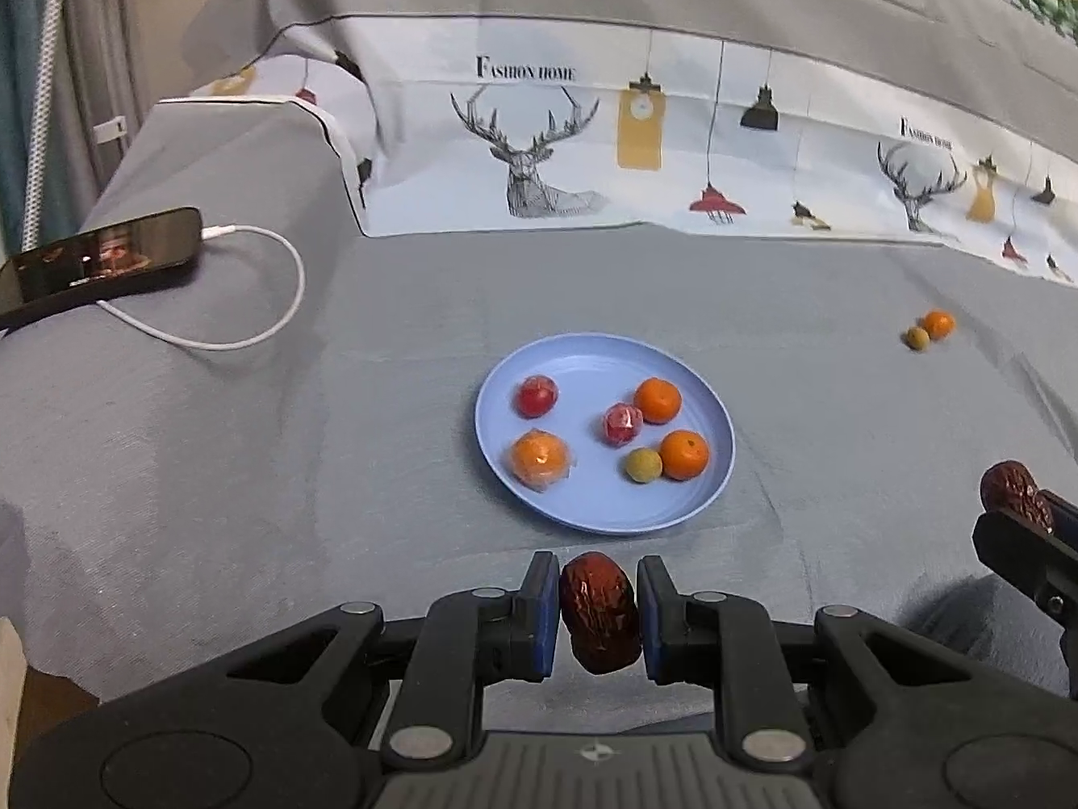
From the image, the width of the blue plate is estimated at 7.9 inches.
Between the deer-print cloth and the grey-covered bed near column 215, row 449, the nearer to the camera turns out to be the grey-covered bed.
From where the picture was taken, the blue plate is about 15.6 inches away.
